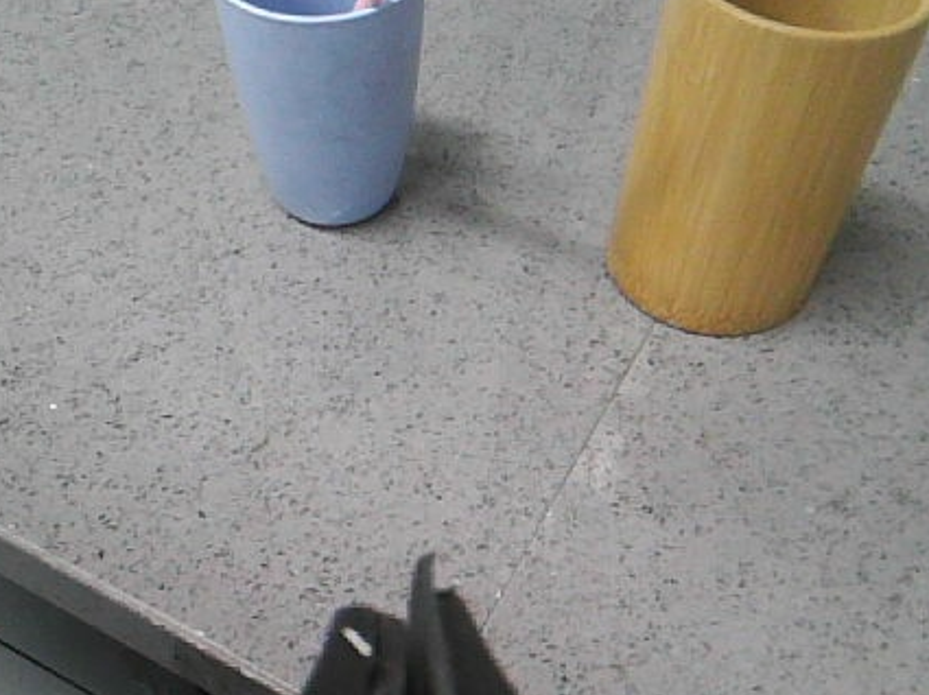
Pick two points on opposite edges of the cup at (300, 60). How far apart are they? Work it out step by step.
Physical span ≈ 7.1 cm
Opposite edges: (228, 60), (420, 60)
Span in the image = 420 - 228 = 192 px
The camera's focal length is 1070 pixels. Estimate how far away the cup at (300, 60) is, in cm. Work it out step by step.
Depth = focal length · physical span / span in the image = 1070 · 7.1 / 192 = 39.6 cm
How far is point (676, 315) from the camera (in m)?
0.412
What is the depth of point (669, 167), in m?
0.372
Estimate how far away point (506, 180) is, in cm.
47.3
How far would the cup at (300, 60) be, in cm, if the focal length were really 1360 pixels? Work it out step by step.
Depth = focal length · physical span / span in the image = 1360 · 7.1 / 192 = 50.3 cm
